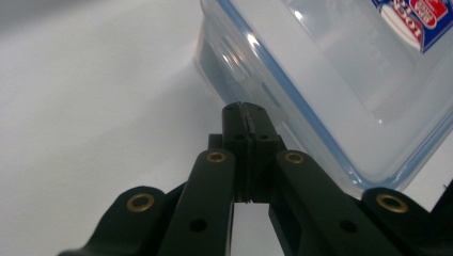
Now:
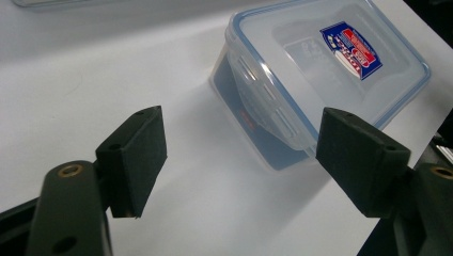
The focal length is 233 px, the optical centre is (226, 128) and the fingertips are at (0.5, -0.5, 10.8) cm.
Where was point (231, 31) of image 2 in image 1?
out of view
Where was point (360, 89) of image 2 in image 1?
[420, 66]
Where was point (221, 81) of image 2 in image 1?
[207, 64]
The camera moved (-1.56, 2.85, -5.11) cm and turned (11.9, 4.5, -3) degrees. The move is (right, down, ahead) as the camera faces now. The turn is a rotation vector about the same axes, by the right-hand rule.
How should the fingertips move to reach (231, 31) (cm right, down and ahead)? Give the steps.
In image 1: out of view, so can't triangulate
Depth ≈ 14.7 cm
Right of the camera = (x - centre x) · depth / focal length = (231 - 226) · 14.7 / 233 = 0.3 cm
Down from the camera = (y - centre y) · depth / focal length = (31 - 128) · 14.7 / 233 = -6.1 cm
Offset = (right, down, depth) - fingertips = (0.3, -6.1, 14.7) - (0.5, -0.5, 10.8) = (-0.2, -5.6, 3.9) cm
If I closed now, would that point be between the fingertips? no
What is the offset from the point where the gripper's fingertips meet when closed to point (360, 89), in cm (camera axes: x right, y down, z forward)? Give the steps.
In image 1: (420, 66)
Lens distortion: small
Corrected for the turn = (420, 66) rotated by (-11.9, -4.5, 3) degrees = (388, 127)
Disparity in y = 127 - 89 = 38 px
Pixels from centre = 127 - 128 = -1 px
Depth = (focal length · move down - pixels from centre · move ahead) / disparity = (233 · 2.85 - (-1) · (-5.11)) / 38 = (664.05 - 5.11) / 38 = 658.94 / 38 = 17.3 cm
Right of the camera = (x - centre x) · depth / focal length = (360 - 226) · 17.3 / 233 = 9.9 cm
Down from the camera = (y - centre y) · depth / focal length = (89 - 128) · 17.3 / 233 = -2.9 cm
Offset = (right, down, depth) - fingertips = (9.9, -2.9, 17.3) - (0.5, -0.5, 10.8) = (9.4, -2.4, 6.5) cm
If I closed now, would that point be between the fingertips? no
